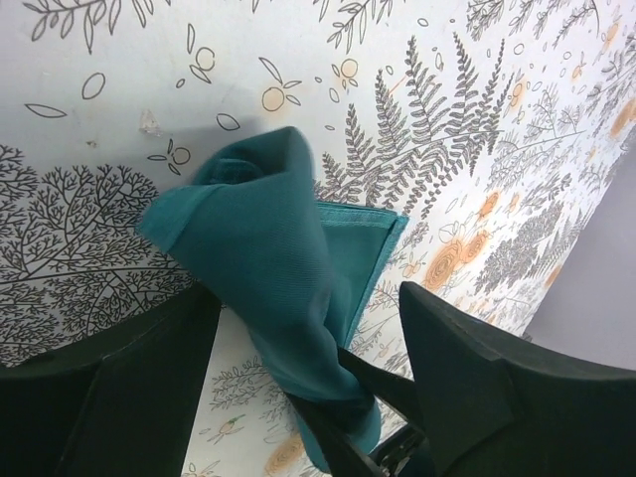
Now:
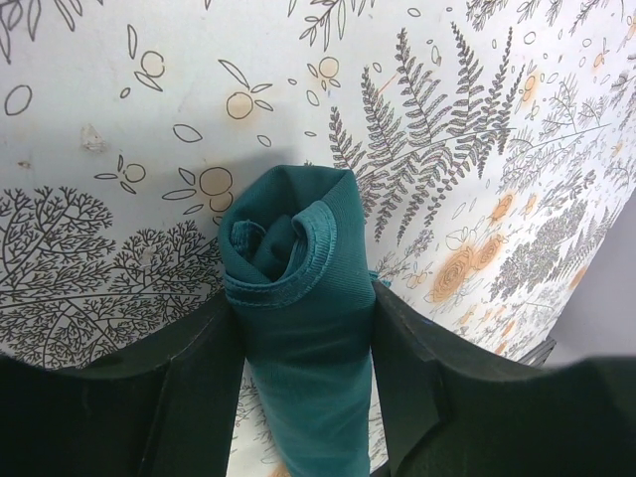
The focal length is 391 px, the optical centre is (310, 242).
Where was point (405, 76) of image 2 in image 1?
[413, 78]
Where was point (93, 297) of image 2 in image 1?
[135, 270]
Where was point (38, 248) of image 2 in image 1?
[94, 221]
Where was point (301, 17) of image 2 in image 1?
[330, 22]
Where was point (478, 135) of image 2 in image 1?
[471, 136]
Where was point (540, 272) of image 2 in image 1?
[519, 269]
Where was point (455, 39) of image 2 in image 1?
[456, 47]
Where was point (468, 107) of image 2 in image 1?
[464, 110]
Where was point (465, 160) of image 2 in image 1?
[459, 158]
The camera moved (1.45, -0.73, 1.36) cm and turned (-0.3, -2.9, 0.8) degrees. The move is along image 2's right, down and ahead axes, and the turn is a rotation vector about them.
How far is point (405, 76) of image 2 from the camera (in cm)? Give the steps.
In image 1: (413, 78)
Lens distortion: small
Corrected for the turn = (413, 78) rotated by (0.3, 2.9, -0.8) degrees = (432, 72)
Shift in x = 432 - 405 = 27 px
Pixels from centre = 432 - 310 = 122 px
Depth = (focal length * move right - pixels from centre * move ahead) / shift = (391 * 1.45 - 122 * 1.36) / 27 = (566.95 - 165.92) / 27 = 401.03 / 27 = 14.9 cm
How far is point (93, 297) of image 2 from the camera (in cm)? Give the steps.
In image 1: (135, 270)
Lens distortion: small
Corrected for the turn = (135, 270) rotated by (0.3, 2.9, -0.8) degrees = (159, 270)
Shift in x = 159 - 93 = 66 px
Pixels from centre = 159 - 310 = -151 px
Depth = (focal length * move right - pixels from centre * move ahead) / shift = (391 * 1.45 - (-151) * 1.36) / 66 = (566.95 - (-205.36)) / 66 = 772.31 / 66 = 11.7 cm
